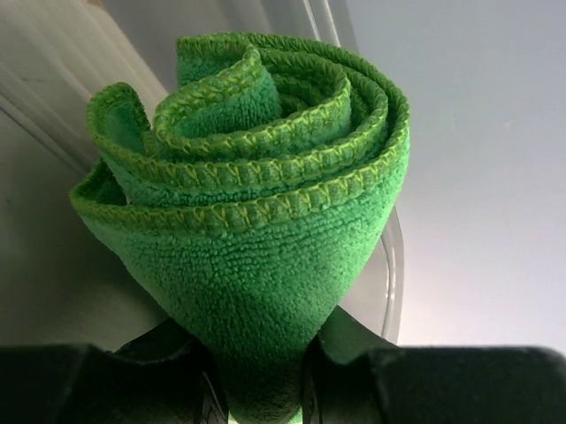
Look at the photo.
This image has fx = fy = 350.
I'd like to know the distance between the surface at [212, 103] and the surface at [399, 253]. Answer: 191 mm.
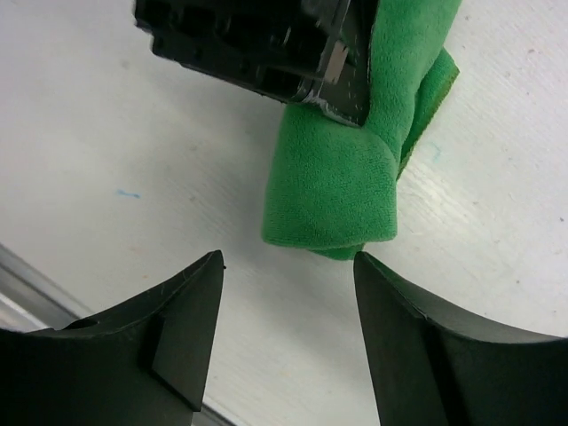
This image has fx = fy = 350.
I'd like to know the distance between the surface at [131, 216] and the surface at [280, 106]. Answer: 120 mm.
